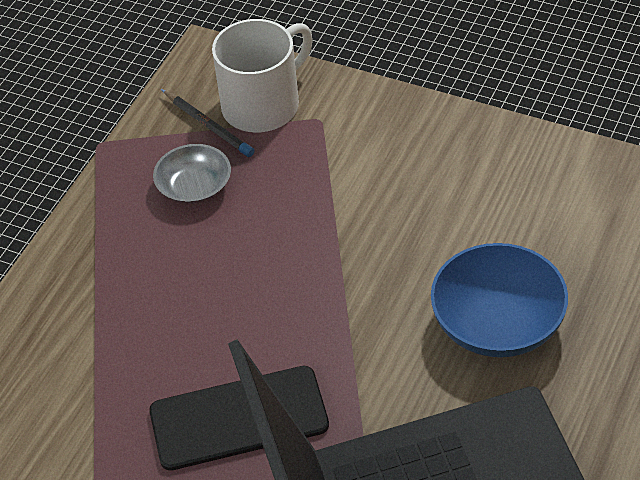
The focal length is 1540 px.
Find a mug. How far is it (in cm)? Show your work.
Position in the image: (264, 89)
Opposite edges: (262, 19), (262, 131)
Span in the image = 131 − 19 = 112 px
Real span ≈ 11.5 cm
Distance = focal length × real span / span in the image = 1540 × 11.5 / 112 = 158.1 cm
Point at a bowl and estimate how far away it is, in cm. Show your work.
Position in the image: (192, 173)
Opposite edges: (153, 174), (229, 174)
Span in the image = 229 − 153 = 76 px
Real span ≈ 7.6 cm
Distance = focal length × real span / span in the image = 1540 × 7.6 / 76 = 154.0 cm
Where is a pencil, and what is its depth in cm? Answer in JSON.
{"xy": [210, 124], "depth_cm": 159.1}
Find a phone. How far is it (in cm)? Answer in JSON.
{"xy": [229, 418], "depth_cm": 135.6}
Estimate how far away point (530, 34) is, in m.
2.618
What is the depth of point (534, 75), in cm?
255.4
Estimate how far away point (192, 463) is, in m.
1.332
